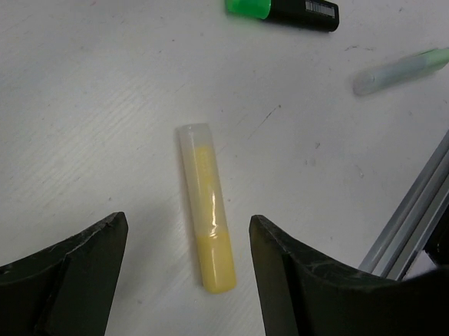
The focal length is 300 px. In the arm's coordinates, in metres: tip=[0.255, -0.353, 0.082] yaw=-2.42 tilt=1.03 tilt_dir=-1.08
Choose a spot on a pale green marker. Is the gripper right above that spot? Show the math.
Pale green marker: at (417, 65)
Where the gripper would land: (157, 220)
Offset right in the picture ≈ 0.239 m
Offset up in the picture ≈ 0.146 m
Picture right, in the arm's axes = (cos(yaw), sin(yaw)) = (cos(-2.42), sin(-2.42)) = (-0.751, -0.661)
Picture up, in the arm's axes = (-sin(yaw), cos(yaw)) = (0.661, -0.751)
Move = offset right * picture right + offset up * picture up = 0.239 * (-0.751, -0.661) + 0.146 * (0.661, -0.751) = (-0.083, -0.268) m
Target = tip + move = (0.255, -0.353) + (-0.083, -0.268) = (0.172, -0.621) m
Distance to move = sqrt((-0.083)^2 + (-0.268)^2) = 0.281 m
Lined up (within 0.02 m)? 0.281 >= 0.02, so no
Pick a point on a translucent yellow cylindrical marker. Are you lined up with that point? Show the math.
Translucent yellow cylindrical marker: at (196, 137)
Where the gripper would land: (157, 220)
Offset right in the picture ≈ 0.024 m
Offset up in the picture ≈ 0.059 m
Picture right, in the arm's axes = (cos(yaw), sin(yaw)) = (cos(-2.42), sin(-2.42)) = (-0.751, -0.661)
Picture up, in the arm's axes = (-sin(yaw), cos(yaw)) = (0.661, -0.751)
Move = offset right * picture right + offset up * picture up = 0.024 * (-0.751, -0.661) + 0.059 * (0.661, -0.751) = (0.021, -0.060) m
Target = tip + move = (0.255, -0.353) + (0.021, -0.060) = (0.276, -0.413) m
Distance to move = sqrt(0.021^2 + (-0.060)^2) = 0.064 m
Lined up (within 0.02 m)? 0.064 >= 0.02, so no
